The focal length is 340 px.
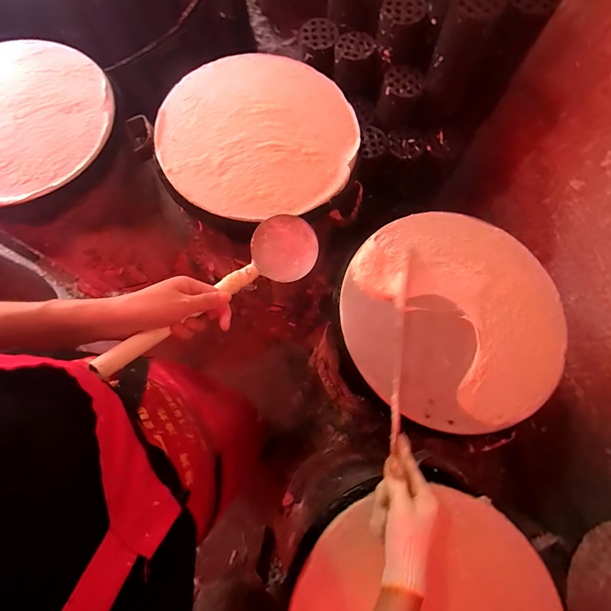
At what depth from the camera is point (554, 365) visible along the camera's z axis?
546mm

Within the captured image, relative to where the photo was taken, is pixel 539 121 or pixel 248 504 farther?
pixel 248 504

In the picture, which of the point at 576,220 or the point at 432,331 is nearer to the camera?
the point at 432,331

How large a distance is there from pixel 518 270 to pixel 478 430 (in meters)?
0.288

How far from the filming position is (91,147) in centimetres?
60.9

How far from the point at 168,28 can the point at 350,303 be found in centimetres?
110.3

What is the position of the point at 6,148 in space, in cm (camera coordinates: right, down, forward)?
(-54.4, -28.5, 59.6)

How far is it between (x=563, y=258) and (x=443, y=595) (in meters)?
0.892

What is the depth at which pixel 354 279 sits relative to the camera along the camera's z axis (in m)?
0.571

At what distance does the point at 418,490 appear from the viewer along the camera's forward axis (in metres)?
0.427

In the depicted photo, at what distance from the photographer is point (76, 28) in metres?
1.001

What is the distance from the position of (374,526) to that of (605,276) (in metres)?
0.872

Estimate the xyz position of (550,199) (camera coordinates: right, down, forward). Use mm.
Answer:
(682, -296, 955)

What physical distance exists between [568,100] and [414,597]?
3.612ft

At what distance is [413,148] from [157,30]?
2.908 feet

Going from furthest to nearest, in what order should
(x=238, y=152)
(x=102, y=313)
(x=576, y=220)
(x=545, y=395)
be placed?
(x=576, y=220) > (x=238, y=152) > (x=545, y=395) > (x=102, y=313)

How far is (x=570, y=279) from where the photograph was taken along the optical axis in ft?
3.172

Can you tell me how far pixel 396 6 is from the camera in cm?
77.1

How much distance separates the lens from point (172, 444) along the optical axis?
15.26 inches

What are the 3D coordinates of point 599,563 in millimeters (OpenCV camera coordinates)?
(600, 529, 698)

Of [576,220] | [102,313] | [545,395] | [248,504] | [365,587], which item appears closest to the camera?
[102,313]

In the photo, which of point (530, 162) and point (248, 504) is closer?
point (530, 162)

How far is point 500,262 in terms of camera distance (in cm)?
60.1
